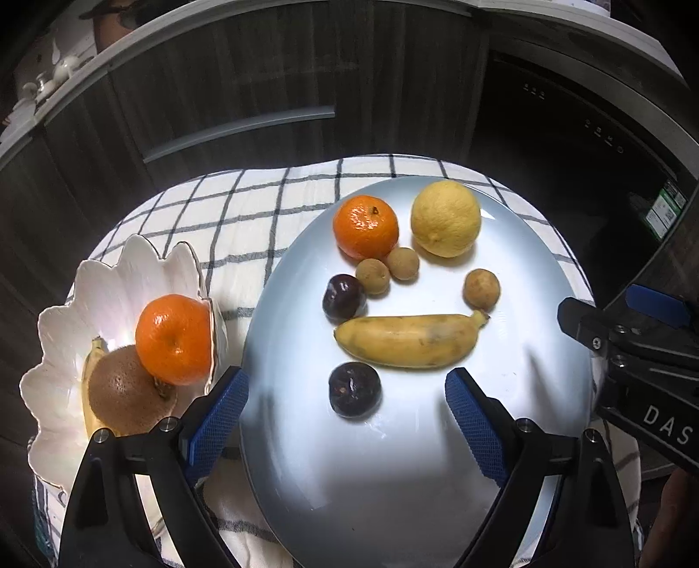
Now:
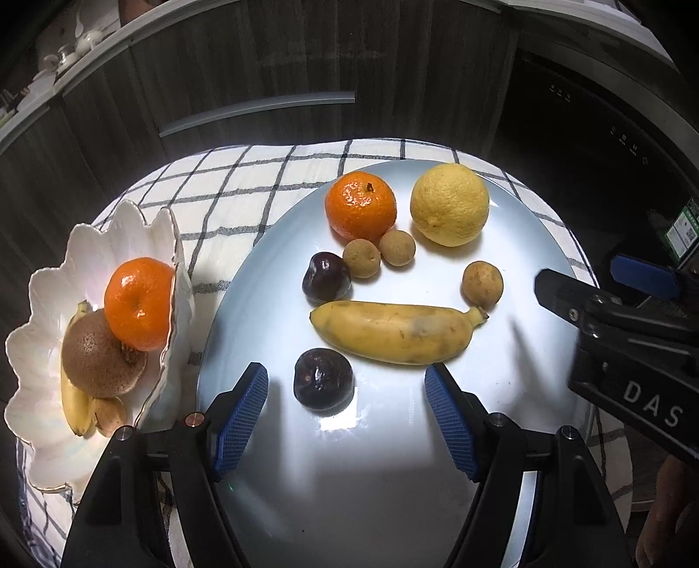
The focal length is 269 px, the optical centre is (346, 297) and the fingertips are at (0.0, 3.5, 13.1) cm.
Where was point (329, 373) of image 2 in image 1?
[363, 383]
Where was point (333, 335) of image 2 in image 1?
[359, 349]
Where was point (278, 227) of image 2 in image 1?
[290, 253]
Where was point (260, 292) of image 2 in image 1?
[283, 316]
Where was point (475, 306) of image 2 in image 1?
[477, 309]
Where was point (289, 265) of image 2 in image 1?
[304, 288]
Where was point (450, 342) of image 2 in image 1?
[461, 344]
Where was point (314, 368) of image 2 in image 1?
[348, 380]
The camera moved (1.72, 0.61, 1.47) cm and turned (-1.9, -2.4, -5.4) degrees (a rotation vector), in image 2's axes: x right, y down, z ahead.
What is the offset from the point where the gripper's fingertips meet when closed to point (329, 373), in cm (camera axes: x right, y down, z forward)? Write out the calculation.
Match in image 1: (363, 383)
Lens distortion: small
Without the rotation = (363, 383) rotated by (1.9, 2.4, 5.4) degrees = (366, 375)
Shift in x = 366 - 329 = 37 px
Pixels from centre = 366 - 346 = 20 px
Depth = (focal length × move right - pixels from centre × move ahead) / shift = (269 × 1.72 - 20 × 1.47) / 37 = (462.68 - 29.4) / 37 = 433.28 / 37 = 11.7 cm
Right of the camera = (x - centre x) × depth / focal length = (329 - 346) × 11.7 / 269 = -0.7 cm
Down from the camera = (y - centre y) × depth / focal length = (373 - 297) × 11.7 / 269 = 3.3 cm
From the fingertips = (right, down, depth) - fingertips = (-0.7, 3.3, 11.7) - (0.0, 3.5, 13.1) = (-0.7, -0.2, -1.4) cm
If I closed now, would that point be between the fingertips? yes
